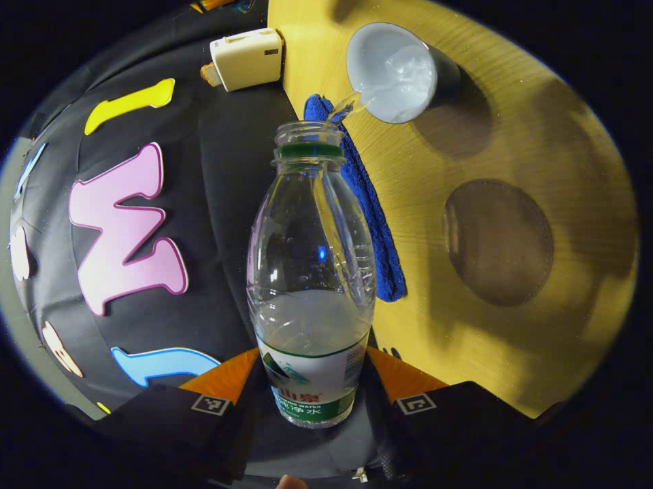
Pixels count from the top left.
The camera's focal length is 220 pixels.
Please tell me the depth of the round coaster at pixel (497, 240) as seen from the camera.
A. 10.7 centimeters
B. 1.2 centimeters
C. 2.4 centimeters
D. 5.1 centimeters
A
What distance is the surface at (293, 178) from the camera at?
A. 8.3 centimeters
B. 17.1 centimeters
A
How far does the surface at (472, 149) sit from the round coaster at pixel (497, 240)?
A. 6.5 centimeters
B. 4.4 centimeters
A
closest to cam between the surface at (452, 314) and the surface at (315, 402)?
A. the surface at (315, 402)
B. the surface at (452, 314)
A
